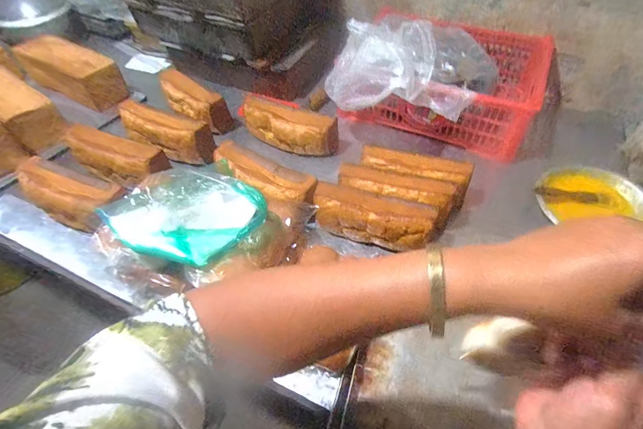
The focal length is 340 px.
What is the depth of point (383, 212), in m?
0.572
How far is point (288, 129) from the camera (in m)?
0.741
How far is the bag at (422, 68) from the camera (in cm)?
72.3
